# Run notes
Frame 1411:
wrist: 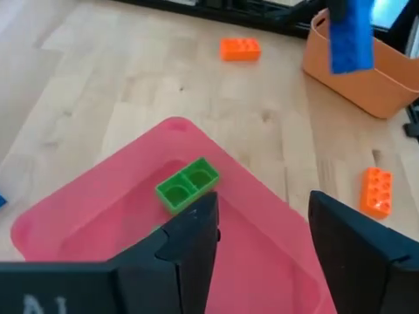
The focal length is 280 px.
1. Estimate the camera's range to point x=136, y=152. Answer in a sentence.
Its depth is about 29.7 cm.
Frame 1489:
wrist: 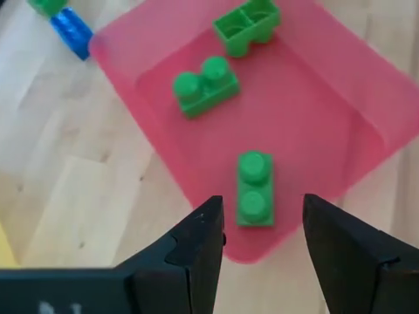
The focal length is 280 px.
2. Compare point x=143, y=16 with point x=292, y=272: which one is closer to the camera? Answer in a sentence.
Point x=292, y=272 is nearer the lens.
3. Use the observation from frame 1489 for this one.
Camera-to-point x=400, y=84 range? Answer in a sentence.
The depth is 20.3 cm.
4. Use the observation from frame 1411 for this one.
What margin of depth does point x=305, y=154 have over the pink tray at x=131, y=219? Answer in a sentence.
My estimate is 7.3 cm.
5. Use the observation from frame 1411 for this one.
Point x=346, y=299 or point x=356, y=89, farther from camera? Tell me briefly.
Looks like point x=356, y=89.
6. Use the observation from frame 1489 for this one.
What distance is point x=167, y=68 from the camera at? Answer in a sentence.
The camera is 33.0 cm from point x=167, y=68.
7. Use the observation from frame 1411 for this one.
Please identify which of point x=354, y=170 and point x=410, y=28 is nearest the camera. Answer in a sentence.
Point x=354, y=170 is the nearer one.
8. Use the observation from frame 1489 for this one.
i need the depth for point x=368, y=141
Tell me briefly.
Roughly 25.1 cm.
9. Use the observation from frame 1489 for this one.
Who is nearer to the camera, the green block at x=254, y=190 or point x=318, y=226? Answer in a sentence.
The nearer one is point x=318, y=226.
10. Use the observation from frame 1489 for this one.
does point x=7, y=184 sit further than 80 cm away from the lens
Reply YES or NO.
NO
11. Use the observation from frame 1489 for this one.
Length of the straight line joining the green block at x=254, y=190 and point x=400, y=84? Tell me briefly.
roughly 14.0 cm
